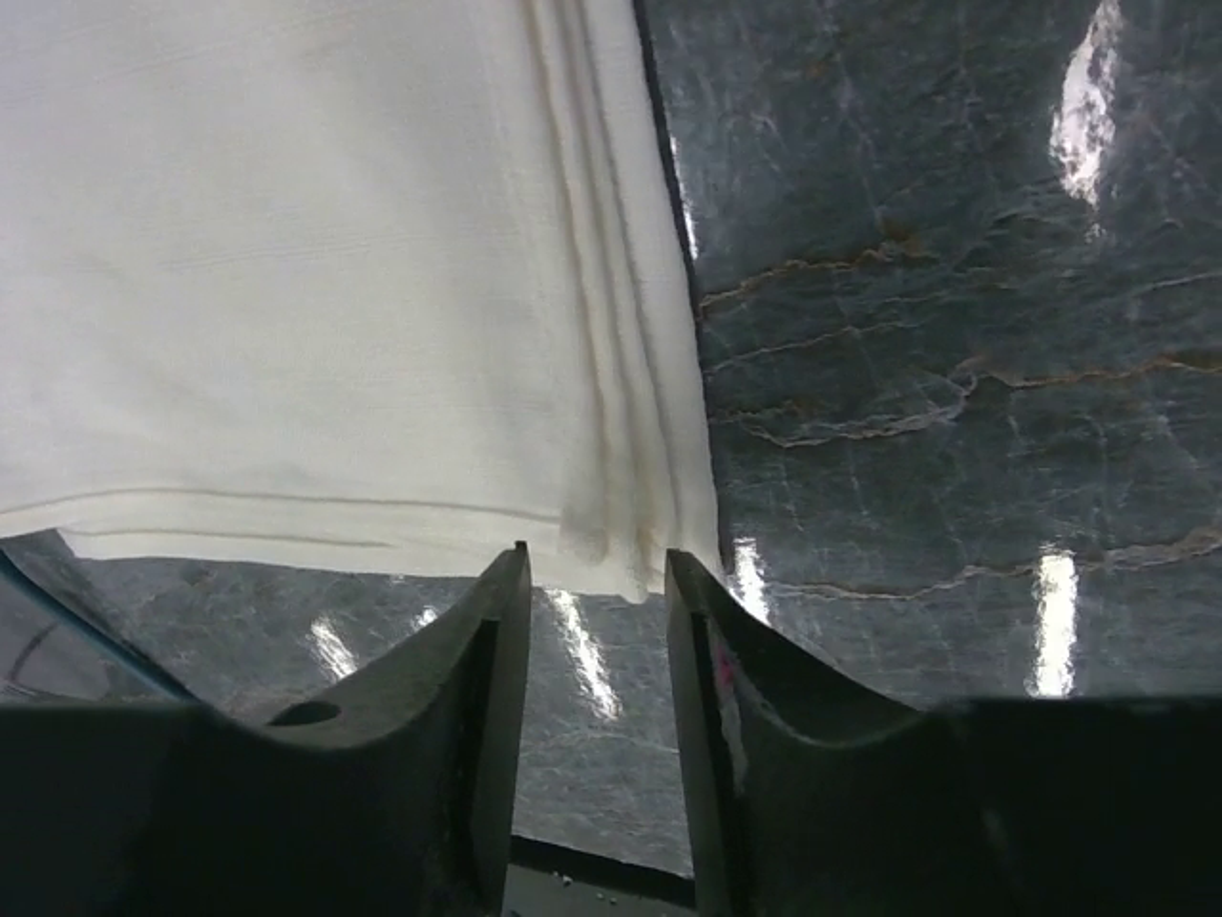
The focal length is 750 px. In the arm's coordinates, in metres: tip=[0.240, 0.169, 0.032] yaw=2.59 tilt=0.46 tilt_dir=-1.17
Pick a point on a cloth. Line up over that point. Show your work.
Cloth: at (346, 310)
Spot straight below the gripper: (626, 517)
Offset right in the picture: about -0.065 m
Offset up in the picture: about 0.037 m
Picture right, in the arm's axes = (cos(yaw), sin(yaw)) = (cos(2.59), sin(2.59)) = (-0.852, 0.524)
Picture up, in the arm's axes = (-sin(yaw), cos(yaw)) = (-0.524, -0.852)
Move = offset right * picture right + offset up * picture up = -0.065 * (-0.852, 0.524) + 0.037 * (-0.524, -0.852) = (0.036, -0.066) m
New position = tip + move = (0.240, 0.169) + (0.036, -0.066) = (0.276, 0.103) m
Distance to move = sqrt(0.036^2 + (-0.066)^2) = 0.075 m
Lined up already (within 0.02 m)? 0.075 >= 0.02, so no
